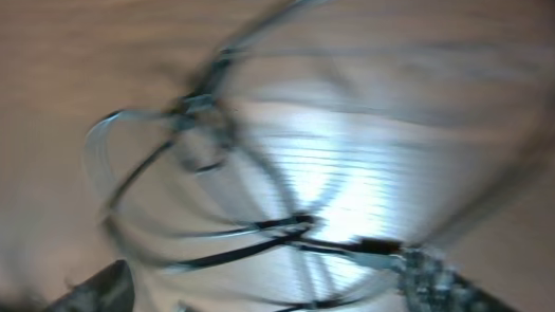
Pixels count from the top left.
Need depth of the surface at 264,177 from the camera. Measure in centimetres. 22.7 cm
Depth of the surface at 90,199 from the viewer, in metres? 0.318 m
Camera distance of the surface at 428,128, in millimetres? 174 mm
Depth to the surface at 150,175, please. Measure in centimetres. 26.9 cm
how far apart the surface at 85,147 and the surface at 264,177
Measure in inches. 6.7 in
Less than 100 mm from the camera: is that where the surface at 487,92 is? no
